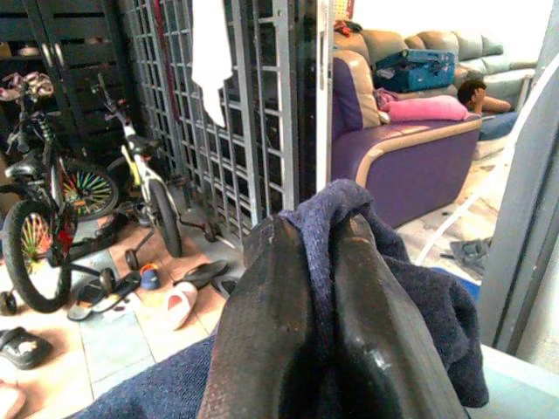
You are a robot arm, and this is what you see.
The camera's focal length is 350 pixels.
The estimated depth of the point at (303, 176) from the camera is 45.4 in.
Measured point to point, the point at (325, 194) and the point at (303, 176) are 42.3 in apart.
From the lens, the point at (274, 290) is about 2.4 in away.
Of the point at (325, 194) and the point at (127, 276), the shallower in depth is the point at (325, 194).
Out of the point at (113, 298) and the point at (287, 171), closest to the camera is the point at (287, 171).
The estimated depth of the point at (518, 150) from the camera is 20.4 in.
